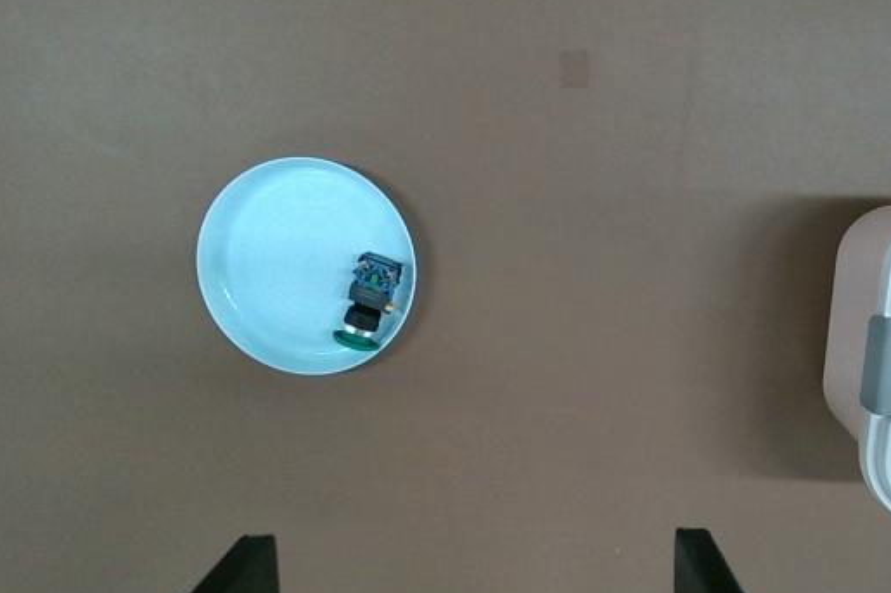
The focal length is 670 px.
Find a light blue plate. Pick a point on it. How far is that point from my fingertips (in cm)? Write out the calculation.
Where the fingertips would meet: at (480, 542), depth: about 16.4 cm
Light blue plate: at (288, 229), depth: about 57.0 cm
Ahead = object depth - fingertip depth = 57.0 - 16.4 = 40.6 cm
Right of the fingertips: about -19.0 cm
Down from the fingertips: about -11.3 cm
Distance = sqrt(ahead^2 + right^2 + down^2) = sqrt(40.6^2 + (-19.0)^2 + (-11.3)^2) = 46.2 cm
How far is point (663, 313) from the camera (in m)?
0.584
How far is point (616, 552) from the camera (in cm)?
62.5
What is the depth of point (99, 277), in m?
0.585
